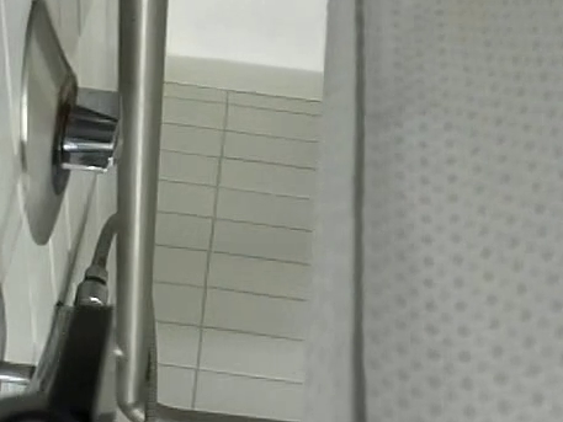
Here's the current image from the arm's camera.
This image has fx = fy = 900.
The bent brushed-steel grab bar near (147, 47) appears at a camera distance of 72 cm.
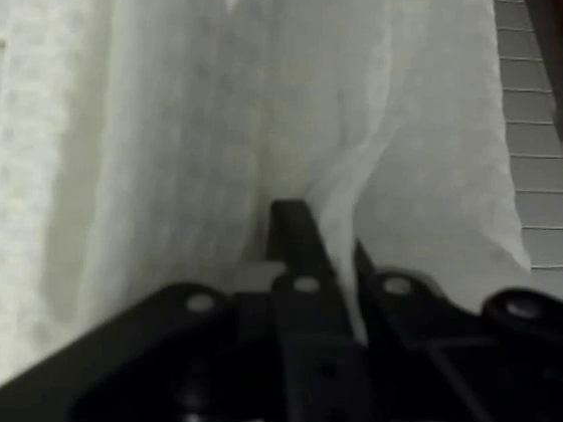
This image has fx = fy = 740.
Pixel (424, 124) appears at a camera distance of 20 cm.
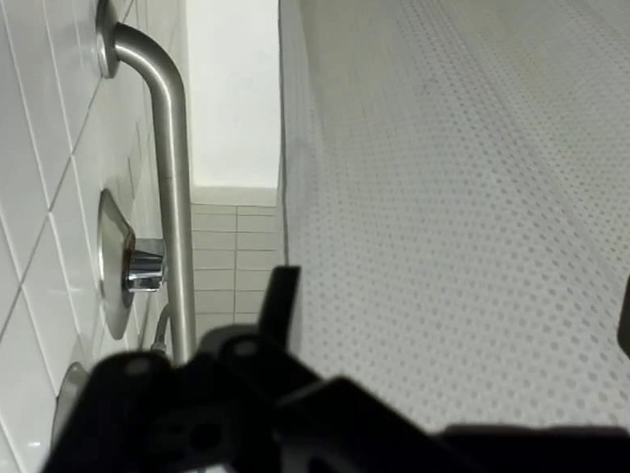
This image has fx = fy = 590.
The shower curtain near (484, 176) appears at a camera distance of 34 cm.
